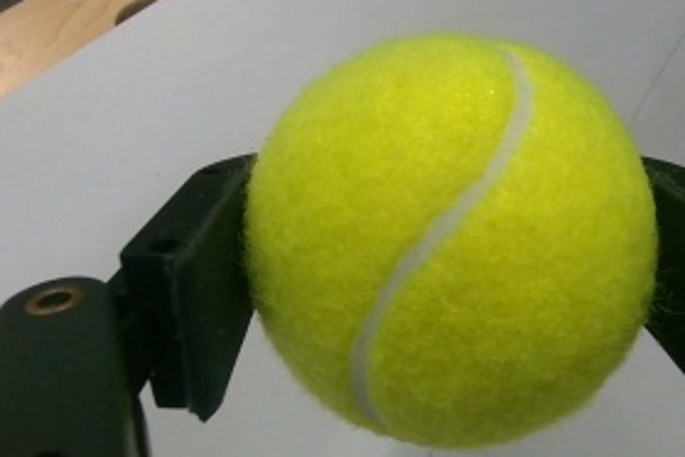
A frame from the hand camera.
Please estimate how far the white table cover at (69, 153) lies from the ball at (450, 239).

10.9 in

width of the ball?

2.6 in

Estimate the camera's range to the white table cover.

10.9 in

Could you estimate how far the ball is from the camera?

2.9 in

